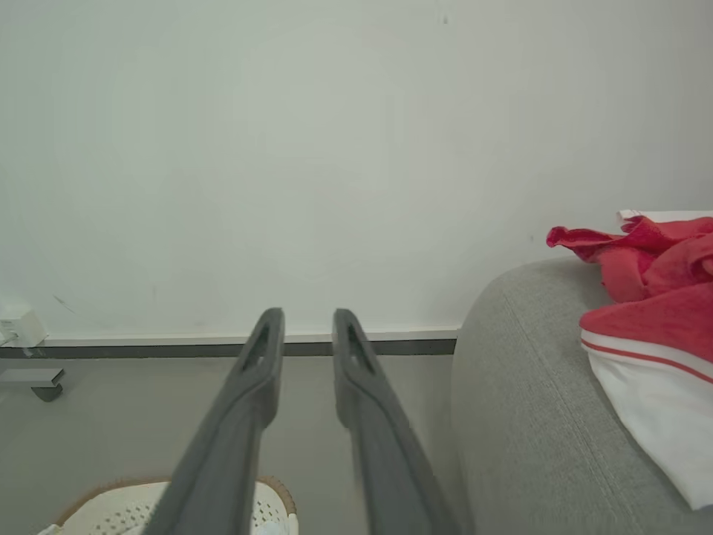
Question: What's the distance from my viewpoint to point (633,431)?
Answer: 23.0 cm

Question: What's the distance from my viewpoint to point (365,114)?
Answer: 58.7 cm

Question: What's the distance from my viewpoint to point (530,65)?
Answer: 54.9 cm

